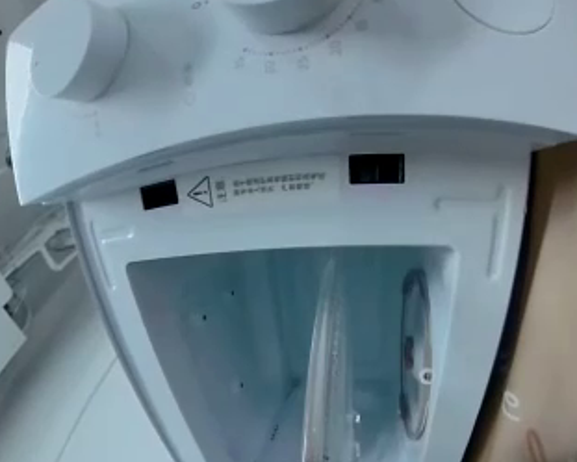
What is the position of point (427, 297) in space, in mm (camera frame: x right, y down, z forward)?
(101, 44, 185)

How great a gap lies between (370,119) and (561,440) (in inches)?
5.65

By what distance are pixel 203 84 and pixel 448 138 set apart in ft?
0.28

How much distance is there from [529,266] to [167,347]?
0.22 meters

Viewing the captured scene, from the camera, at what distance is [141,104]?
97 mm

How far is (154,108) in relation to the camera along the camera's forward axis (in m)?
0.10

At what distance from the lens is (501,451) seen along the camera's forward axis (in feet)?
0.33

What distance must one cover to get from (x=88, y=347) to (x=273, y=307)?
1609mm

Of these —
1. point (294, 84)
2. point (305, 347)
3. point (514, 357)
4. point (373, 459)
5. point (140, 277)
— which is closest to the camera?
point (294, 84)

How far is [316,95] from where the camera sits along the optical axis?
0.275ft

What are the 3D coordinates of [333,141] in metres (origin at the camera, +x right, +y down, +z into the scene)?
(0.016, -0.034, 0.109)

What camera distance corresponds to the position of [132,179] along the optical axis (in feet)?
0.43

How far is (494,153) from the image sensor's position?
3.82 inches

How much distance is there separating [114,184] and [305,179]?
9.1 centimetres

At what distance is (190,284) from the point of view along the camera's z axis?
0.23m

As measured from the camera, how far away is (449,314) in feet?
0.37

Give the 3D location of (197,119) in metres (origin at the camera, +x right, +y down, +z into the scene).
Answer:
(-0.029, -0.037, 0.094)

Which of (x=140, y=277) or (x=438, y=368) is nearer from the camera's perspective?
(x=438, y=368)

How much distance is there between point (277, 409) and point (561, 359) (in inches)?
14.80

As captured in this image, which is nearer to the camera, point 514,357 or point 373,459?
point 514,357

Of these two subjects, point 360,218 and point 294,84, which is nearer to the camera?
point 294,84

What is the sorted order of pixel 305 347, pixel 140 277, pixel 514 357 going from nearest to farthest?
1. pixel 514 357
2. pixel 140 277
3. pixel 305 347

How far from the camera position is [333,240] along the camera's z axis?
121 mm
